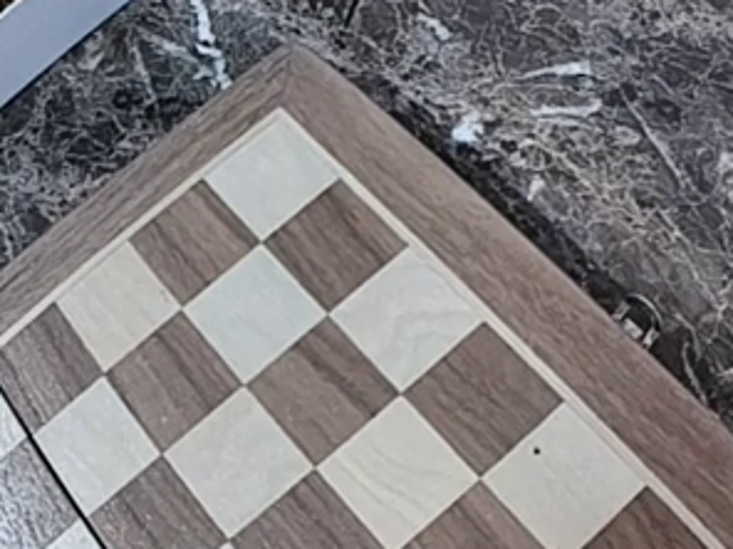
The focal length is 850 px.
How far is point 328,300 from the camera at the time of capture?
0.769ft

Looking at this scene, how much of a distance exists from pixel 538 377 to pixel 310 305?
0.214 feet

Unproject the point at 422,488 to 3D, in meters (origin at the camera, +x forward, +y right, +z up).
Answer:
(0.210, 0.014, -0.054)

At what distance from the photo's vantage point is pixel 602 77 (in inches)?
11.02

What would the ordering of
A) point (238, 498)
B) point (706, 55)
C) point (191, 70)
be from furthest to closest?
point (191, 70)
point (706, 55)
point (238, 498)

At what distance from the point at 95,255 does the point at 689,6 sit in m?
0.225

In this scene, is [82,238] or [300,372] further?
[82,238]

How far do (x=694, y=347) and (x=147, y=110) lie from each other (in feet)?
0.675

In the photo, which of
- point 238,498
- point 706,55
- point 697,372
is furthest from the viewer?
point 706,55

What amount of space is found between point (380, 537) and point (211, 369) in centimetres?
6.6

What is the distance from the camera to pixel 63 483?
22.3cm

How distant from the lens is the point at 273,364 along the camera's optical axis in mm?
229

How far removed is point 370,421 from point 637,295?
0.092 m

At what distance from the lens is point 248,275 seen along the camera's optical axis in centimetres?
24.1

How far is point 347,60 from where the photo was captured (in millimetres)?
297

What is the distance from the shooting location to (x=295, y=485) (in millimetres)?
214

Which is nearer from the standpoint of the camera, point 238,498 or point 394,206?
point 238,498

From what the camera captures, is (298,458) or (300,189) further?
(300,189)

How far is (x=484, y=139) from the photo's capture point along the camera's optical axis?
276 mm

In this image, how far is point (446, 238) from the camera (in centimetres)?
23.7

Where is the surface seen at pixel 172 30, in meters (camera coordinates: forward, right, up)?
(0.316, -0.075, 0.095)

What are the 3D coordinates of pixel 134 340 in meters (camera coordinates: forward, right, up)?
(0.238, -0.067, -0.019)

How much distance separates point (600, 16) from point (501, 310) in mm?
131
